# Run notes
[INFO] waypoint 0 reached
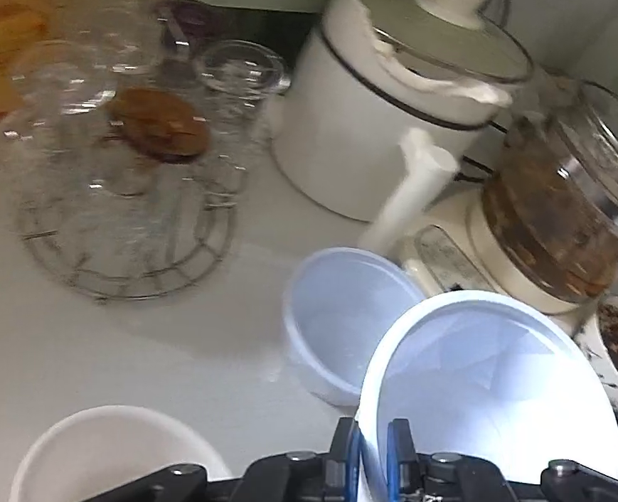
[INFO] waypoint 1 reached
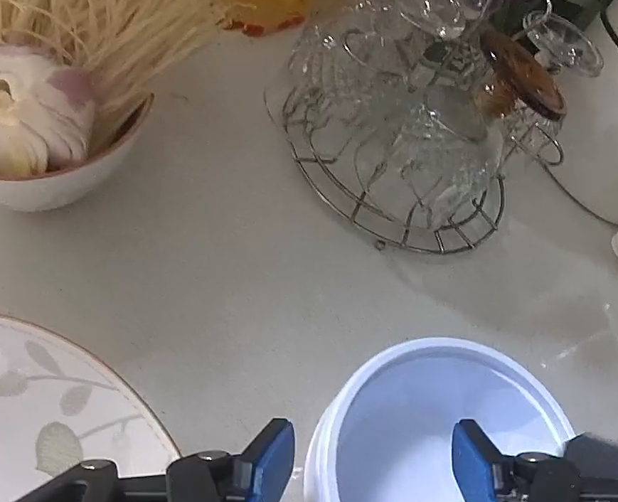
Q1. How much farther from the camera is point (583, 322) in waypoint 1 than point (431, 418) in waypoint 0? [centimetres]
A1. 16.0 cm.

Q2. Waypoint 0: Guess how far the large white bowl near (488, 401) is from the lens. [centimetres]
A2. 20.4 cm.

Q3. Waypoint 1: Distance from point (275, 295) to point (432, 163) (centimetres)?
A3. 10.9 cm.

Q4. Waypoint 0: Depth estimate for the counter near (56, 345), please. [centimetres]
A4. 31.3 cm.

